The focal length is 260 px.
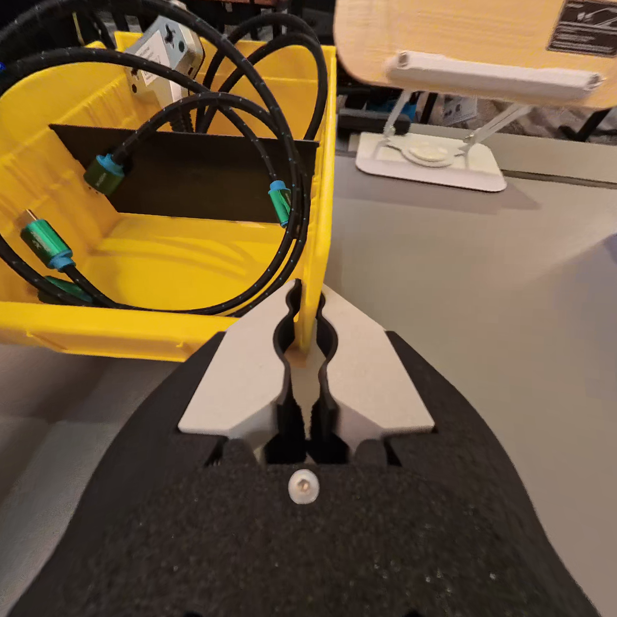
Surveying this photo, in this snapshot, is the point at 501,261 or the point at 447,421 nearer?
the point at 447,421

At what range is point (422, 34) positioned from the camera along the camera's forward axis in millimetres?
272

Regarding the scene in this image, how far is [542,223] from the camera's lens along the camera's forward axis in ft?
1.121

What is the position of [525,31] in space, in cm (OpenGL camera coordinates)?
(22.2, 28.2, -26.4)

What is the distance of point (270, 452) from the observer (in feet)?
0.506

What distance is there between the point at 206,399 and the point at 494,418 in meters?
0.213

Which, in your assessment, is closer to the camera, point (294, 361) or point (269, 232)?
point (294, 361)

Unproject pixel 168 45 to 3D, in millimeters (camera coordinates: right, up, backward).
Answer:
(-115, 217, -214)

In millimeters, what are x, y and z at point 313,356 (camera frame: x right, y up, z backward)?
(4, -40, -215)

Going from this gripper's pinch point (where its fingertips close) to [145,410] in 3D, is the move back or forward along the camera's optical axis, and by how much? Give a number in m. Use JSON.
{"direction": "back", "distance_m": 0.084}

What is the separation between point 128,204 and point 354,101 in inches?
80.98

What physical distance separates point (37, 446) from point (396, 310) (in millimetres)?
284

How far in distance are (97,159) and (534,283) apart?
0.412 meters

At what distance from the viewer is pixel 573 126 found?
93.37 inches

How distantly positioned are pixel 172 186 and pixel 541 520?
353 millimetres

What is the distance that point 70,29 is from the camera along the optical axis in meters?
0.789

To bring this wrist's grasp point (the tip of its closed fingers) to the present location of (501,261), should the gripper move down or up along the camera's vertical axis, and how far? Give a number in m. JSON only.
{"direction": "up", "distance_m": 0.039}

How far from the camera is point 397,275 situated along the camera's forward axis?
0.273 meters

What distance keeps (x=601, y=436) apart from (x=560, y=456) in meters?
0.040

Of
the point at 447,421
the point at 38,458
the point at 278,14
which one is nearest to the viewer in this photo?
the point at 447,421

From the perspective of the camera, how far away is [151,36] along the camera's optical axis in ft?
0.699

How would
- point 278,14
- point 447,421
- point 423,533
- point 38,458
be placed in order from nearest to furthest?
point 423,533 → point 447,421 → point 38,458 → point 278,14

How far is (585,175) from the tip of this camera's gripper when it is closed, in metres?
0.567

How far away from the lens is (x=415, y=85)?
287 mm

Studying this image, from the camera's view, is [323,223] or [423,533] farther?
[323,223]

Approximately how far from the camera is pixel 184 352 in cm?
13.8

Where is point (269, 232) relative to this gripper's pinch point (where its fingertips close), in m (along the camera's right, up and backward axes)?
(-0.035, 0.055, -0.089)
